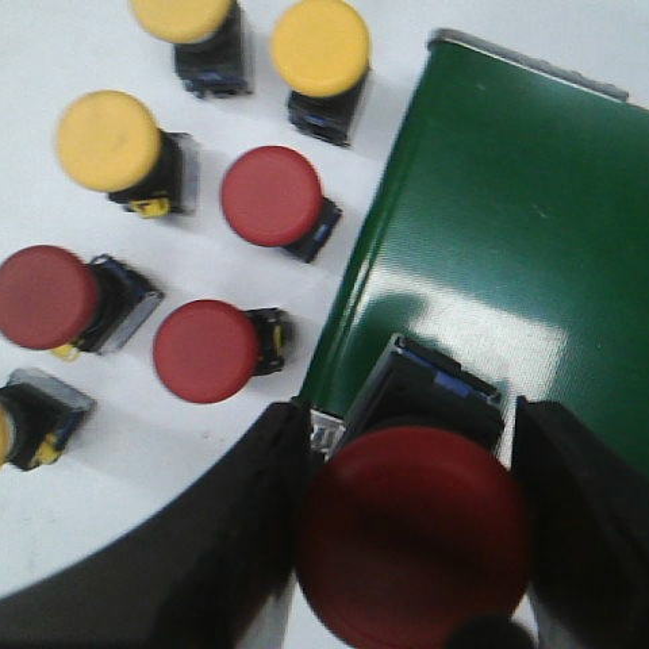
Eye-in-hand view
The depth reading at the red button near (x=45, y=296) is 24 cm.
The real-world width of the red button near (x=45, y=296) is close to 4 cm.
